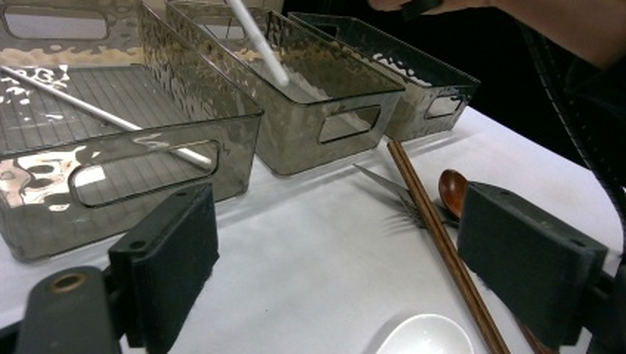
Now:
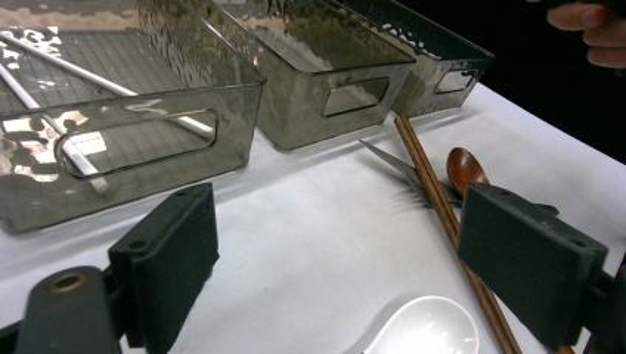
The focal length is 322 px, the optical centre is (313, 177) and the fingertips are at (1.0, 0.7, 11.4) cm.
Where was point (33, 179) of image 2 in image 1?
[45, 209]
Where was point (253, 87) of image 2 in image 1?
[252, 118]
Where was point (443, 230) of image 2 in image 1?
[437, 250]
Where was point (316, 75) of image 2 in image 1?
[311, 106]
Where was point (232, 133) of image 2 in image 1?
[232, 161]
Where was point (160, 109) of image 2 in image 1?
[165, 142]
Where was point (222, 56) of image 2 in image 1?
[222, 90]
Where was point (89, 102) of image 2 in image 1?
[98, 137]
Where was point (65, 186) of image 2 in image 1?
[75, 215]
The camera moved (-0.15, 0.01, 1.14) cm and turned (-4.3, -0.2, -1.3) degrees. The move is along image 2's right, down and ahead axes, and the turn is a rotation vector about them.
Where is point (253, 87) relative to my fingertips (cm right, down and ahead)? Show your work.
Same point in image 1: (252, 118)
Lens distortion: small
Corrected for the turn = (252, 118) rotated by (4.3, 0.2, 1.3) degrees = (254, 91)
Disparity in y = 91 − 87 = 4 px, too small to triangulate
Depth by eye ≈ 20.2 cm
Right of the camera = (x − centre x) × depth / focal length = (253 − 313) × 20.2 / 322 = -3.8 cm
Down from the camera = (y − centre y) × depth / focal length = (87 − 177) × 20.2 / 322 = -5.6 cm
From the fingertips = (right, down, depth) − fingertips = (-3.8, -5.6, 20.2) − (1.0, 0.7, 11.4) = (-4.8, -6.3, 8.8) cm
Between the fingers? no
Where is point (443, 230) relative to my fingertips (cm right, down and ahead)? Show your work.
Same point in image 1: (437, 250)
Lens distortion: small
Corrected for the turn = (437, 250) rotated by (4.3, 0.2, 1.3) degrees = (435, 228)
Disparity in x = 435 − 443 = -8 px, too small to triangulate
Depth by eye ≈ 26.3 cm
Right of the camera ≈ 10.8 cm
Down from the camera ≈ 4.3 cm
From the fingertips = (right, down, depth) − fingertips = (10.8, 4.3, 26.3) − (1.0, 0.7, 11.4) = (9.8, 3.6, 14.9) cm
Between the fingers? no
